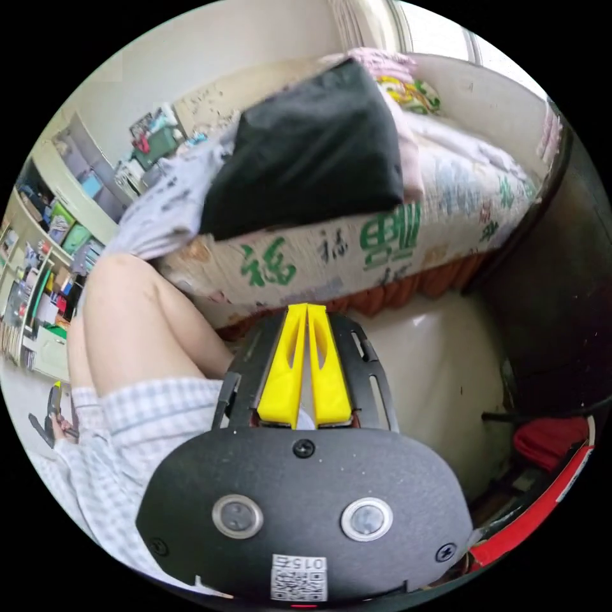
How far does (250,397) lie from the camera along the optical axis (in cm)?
6.3

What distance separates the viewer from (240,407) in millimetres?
59

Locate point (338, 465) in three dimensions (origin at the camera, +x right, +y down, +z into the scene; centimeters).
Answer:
(0.9, 4.4, 3.9)

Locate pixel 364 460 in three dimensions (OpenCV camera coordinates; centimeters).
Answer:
(1.7, 4.3, 3.9)

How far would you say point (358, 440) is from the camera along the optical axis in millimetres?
45

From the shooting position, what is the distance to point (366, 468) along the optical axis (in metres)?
0.038

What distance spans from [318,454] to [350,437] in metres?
0.011

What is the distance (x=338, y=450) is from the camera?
0.140 ft

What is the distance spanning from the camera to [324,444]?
0.045 m

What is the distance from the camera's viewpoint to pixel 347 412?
59 mm

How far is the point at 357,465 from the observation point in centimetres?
3.9

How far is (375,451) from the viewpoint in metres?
0.041

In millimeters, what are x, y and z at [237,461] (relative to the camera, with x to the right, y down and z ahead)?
(-20, 44, 39)
